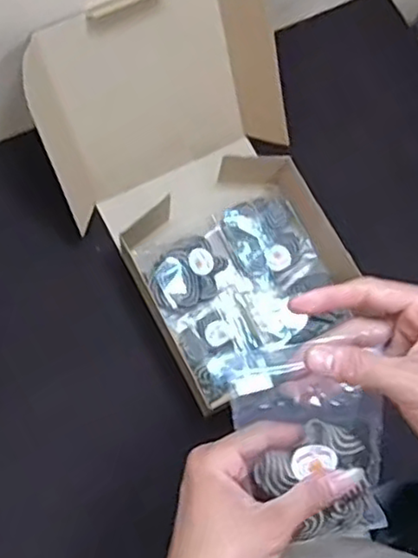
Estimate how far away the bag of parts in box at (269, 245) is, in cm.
76.2
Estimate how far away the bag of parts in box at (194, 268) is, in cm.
75.7
